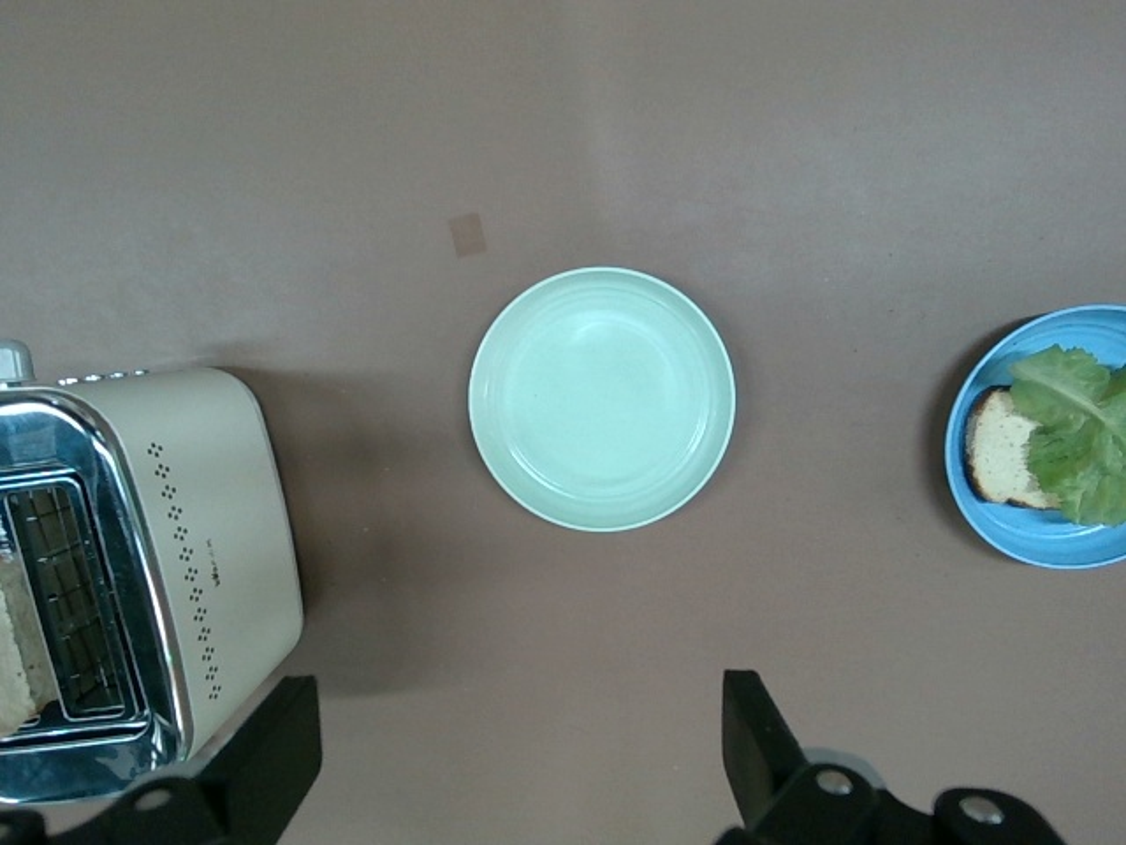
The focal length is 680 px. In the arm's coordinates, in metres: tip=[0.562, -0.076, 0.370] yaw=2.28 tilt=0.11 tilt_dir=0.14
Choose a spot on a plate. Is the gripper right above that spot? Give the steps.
Plate: pixel (600, 379)
Going straight down, the gripper lands at: (584, 422)
Error right in the image: about 0.013 m
Error up in the image: about 0.034 m
Image right, in the arm's axes = (cos(yaw), sin(yaw)) = (cos(2.28), sin(2.28)) = (-0.651, 0.759)
Image up, in the arm's axes = (-sin(yaw), cos(yaw)) = (-0.759, -0.651)
Move = error right * image right + error up * image up = 0.013 * (-0.651, 0.759) + 0.034 * (-0.759, -0.651) = (-0.034, -0.012) m
Target = tip + move = (0.562, -0.076) + (-0.034, -0.012) = (0.528, -0.088) m
Distance to move = sqrt((-0.034)^2 + (-0.012)^2) = 0.036 m
Lined up (within 0.02 m)? 0.036 >= 0.02, so no
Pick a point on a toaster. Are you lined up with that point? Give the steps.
Toaster: pixel (146, 527)
Going straight down, the gripper lands at: (584, 422)
Error right in the image: about -0.242 m
Error up in the image: about -0.028 m
Image right, in the arm's axes = (cos(yaw), sin(yaw)) = (cos(2.28), sin(2.28)) = (-0.651, 0.759)
Image up, in the arm's axes = (-sin(yaw), cos(yaw)) = (-0.759, -0.651)
Move = error right * image right + error up * image up = -0.242 * (-0.651, 0.759) + (-0.028) * (-0.759, -0.651) = (0.179, -0.165) m
Target = tip + move = (0.562, -0.076) + (0.179, -0.165) = (0.741, -0.241) m
Distance to move = sqrt(0.179^2 + (-0.165)^2) = 0.243 m
Lined up (within 0.02 m)? 0.243 >= 0.02, so no
